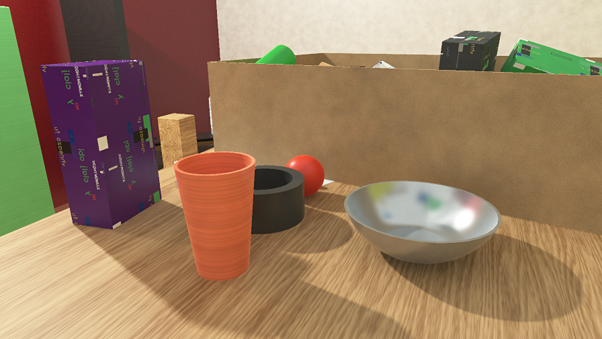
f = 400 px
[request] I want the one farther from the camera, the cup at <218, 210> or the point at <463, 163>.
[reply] the point at <463, 163>
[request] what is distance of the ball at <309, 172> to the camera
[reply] 522 mm
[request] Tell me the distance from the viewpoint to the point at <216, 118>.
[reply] 707 mm
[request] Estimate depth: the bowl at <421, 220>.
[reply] 460 mm
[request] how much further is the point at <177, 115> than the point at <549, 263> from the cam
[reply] 1823 mm
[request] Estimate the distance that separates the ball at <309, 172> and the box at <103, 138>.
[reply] 245 mm
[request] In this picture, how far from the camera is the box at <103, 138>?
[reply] 437 mm
